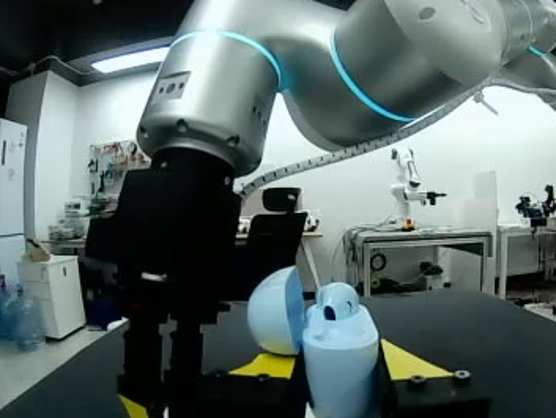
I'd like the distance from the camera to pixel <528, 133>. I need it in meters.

Depth: 2.851 meters.

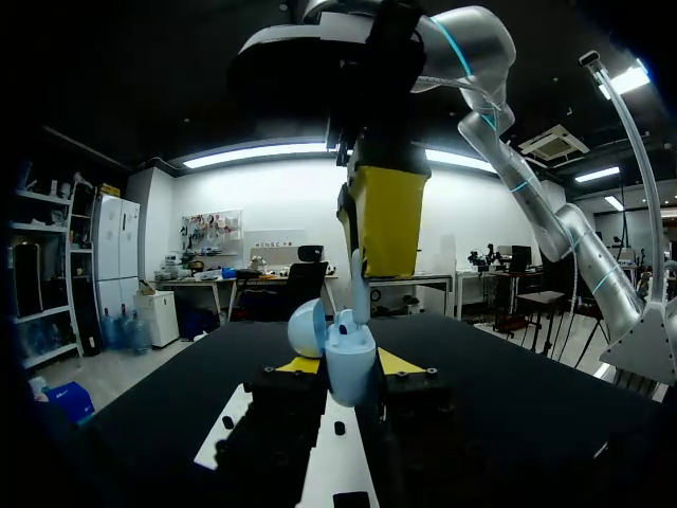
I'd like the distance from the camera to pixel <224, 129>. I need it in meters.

Depth: 2.453 meters.

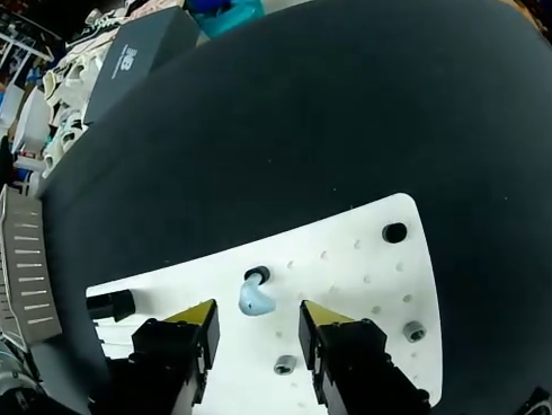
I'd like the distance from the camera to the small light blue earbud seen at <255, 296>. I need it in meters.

Depth: 0.105 meters.

